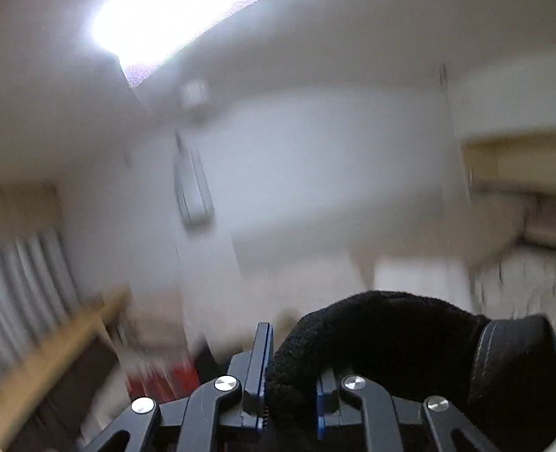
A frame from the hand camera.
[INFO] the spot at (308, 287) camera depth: 965mm
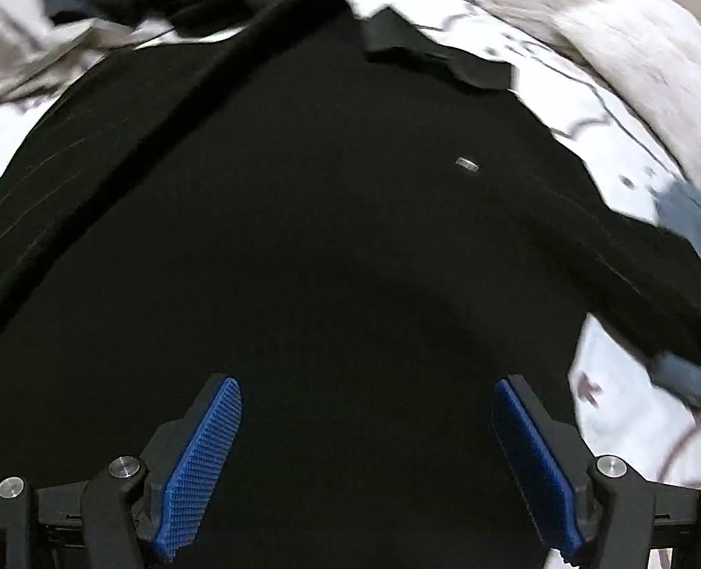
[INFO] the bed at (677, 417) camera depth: 260mm
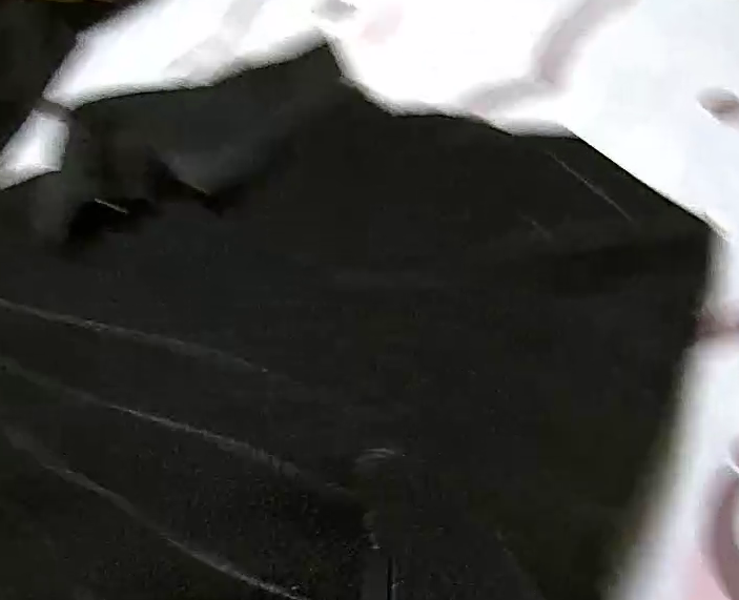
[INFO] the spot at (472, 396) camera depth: 188mm
